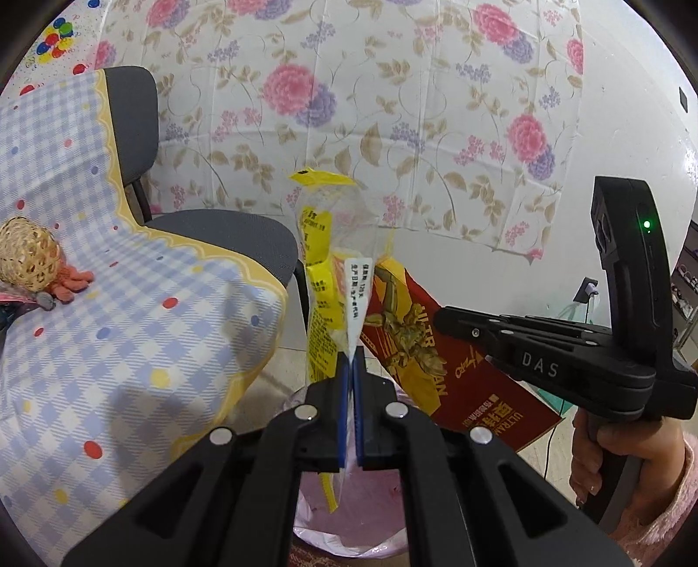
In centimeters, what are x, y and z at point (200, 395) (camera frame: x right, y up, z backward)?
(-11.5, -7.8, -17.6)

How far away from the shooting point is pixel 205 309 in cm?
20.7

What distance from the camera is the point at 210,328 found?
0.652ft

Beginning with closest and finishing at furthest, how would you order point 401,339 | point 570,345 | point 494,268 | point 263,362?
point 570,345, point 401,339, point 263,362, point 494,268

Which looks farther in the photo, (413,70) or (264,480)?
(413,70)

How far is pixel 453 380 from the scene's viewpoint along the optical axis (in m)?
0.182

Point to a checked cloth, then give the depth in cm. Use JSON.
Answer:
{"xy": [131, 314], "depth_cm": 18.4}

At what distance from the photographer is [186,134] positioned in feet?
1.435

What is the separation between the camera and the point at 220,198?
0.531 meters

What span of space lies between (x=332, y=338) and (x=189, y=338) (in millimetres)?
133

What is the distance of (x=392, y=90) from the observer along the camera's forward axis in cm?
39.3

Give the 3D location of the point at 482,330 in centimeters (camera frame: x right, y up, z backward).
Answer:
(7.9, -2.1, -14.3)

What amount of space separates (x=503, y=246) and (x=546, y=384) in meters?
0.584

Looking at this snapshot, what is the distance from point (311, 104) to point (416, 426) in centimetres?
53.8

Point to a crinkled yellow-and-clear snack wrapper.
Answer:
[325, 279]

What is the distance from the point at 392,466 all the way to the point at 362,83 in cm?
55.0

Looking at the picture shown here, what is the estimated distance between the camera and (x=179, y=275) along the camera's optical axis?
0.780 ft

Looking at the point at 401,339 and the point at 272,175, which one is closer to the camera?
the point at 401,339

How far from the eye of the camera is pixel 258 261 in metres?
0.276
